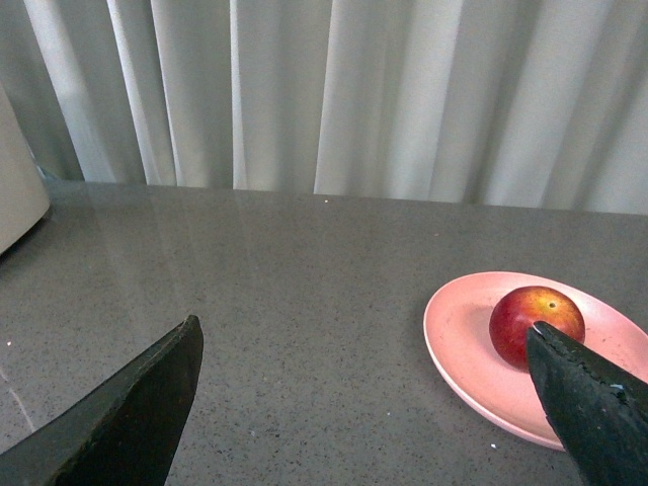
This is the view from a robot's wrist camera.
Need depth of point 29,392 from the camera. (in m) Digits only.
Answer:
0.371
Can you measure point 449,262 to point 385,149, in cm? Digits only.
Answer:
24.6
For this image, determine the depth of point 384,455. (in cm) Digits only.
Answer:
32.0
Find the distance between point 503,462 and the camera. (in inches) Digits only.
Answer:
12.4
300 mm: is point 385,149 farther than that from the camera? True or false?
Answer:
true
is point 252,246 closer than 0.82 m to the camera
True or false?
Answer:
true
